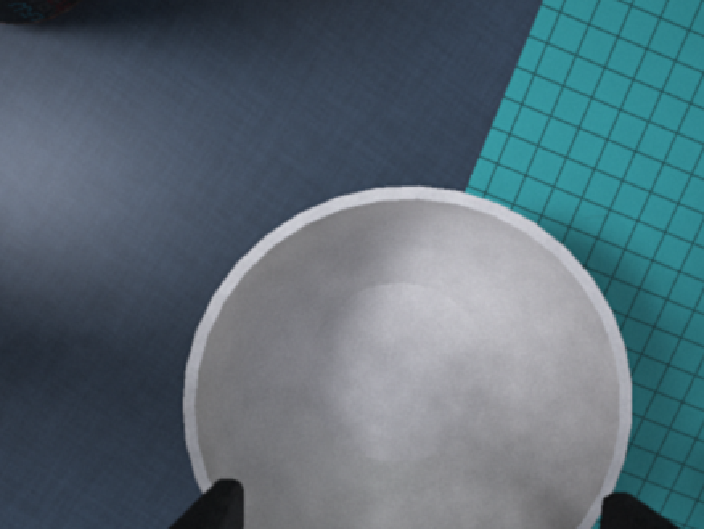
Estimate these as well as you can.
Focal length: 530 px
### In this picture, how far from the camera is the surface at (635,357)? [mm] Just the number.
173

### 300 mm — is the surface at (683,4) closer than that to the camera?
Yes.

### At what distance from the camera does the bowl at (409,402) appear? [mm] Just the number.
172

